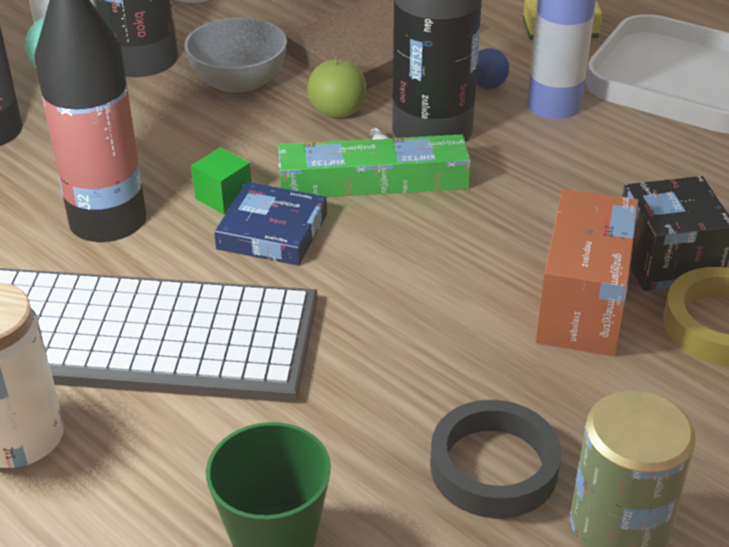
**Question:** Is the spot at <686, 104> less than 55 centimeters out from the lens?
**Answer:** Nope.

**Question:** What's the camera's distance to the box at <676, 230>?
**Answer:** ~105.2 centimeters.

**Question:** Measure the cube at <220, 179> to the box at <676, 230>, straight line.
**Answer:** ~43.1 centimeters.

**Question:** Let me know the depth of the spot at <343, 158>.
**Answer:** ~118.7 centimeters.

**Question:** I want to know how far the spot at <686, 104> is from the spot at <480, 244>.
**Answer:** ~31.8 centimeters.

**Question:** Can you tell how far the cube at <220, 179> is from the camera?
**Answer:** ~115.4 centimeters.

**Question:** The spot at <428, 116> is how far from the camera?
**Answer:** ~123.3 centimeters.

